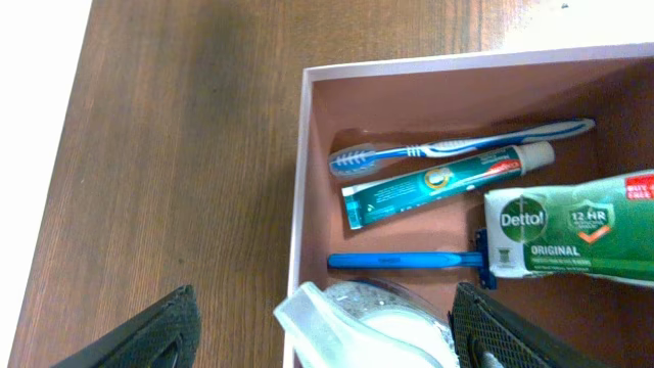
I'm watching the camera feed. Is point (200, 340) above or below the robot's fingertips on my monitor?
In the picture, point (200, 340) is below the robot's fingertips.
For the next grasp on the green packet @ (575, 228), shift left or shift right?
right
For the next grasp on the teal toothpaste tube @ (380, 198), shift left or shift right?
right
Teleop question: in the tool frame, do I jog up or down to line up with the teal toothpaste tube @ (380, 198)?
It's down in the gripper's frame.
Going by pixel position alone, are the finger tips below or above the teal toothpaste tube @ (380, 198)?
The finger tips appear below the teal toothpaste tube @ (380, 198) in the shot.
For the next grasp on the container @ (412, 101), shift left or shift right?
right
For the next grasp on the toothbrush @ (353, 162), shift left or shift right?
right
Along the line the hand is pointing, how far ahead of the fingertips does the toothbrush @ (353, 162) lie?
Something like 17.0 cm.
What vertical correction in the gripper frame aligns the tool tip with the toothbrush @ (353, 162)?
It's 2.7 cm down.
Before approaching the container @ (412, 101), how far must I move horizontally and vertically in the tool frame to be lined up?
It's 5.8 cm right and 2.2 cm up in the gripper's frame.
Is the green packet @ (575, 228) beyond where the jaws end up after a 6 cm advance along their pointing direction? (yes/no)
Yes.
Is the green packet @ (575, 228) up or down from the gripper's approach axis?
Shift down.
